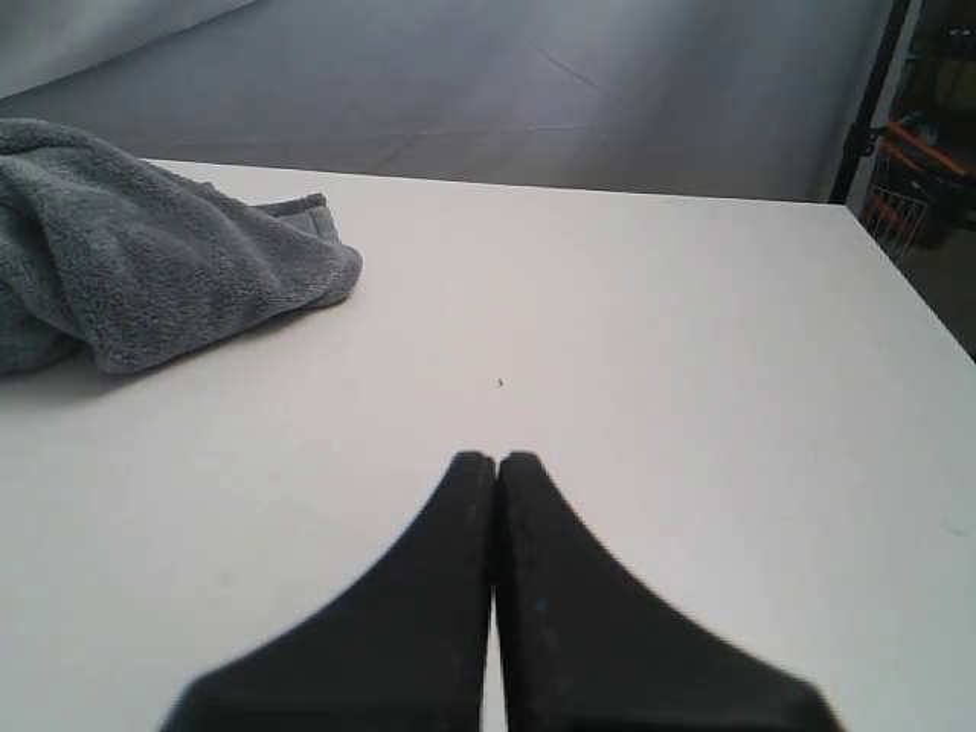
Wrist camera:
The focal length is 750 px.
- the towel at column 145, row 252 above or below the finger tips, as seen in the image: Above.
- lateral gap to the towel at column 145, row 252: 17.7 centimetres left.
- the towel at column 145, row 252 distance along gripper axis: 28.9 centimetres.
